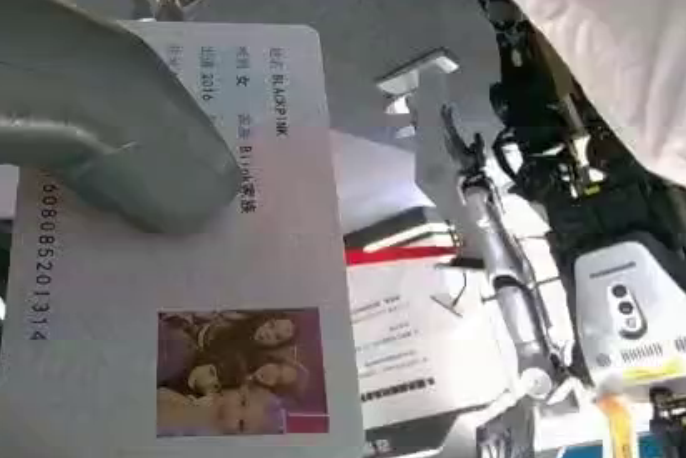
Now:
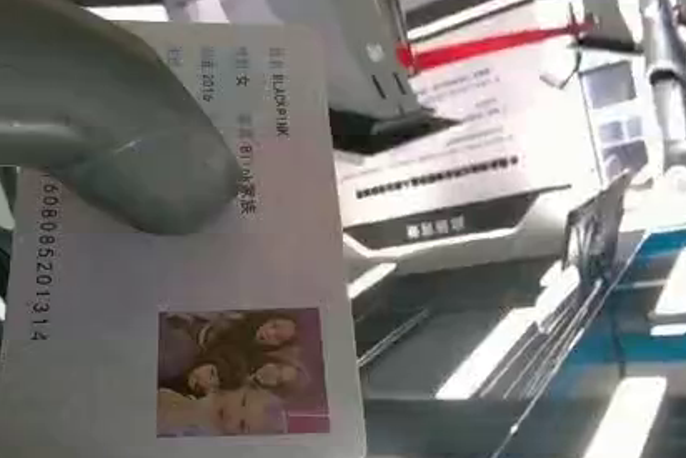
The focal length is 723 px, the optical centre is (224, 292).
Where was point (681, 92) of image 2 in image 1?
[523, 297]
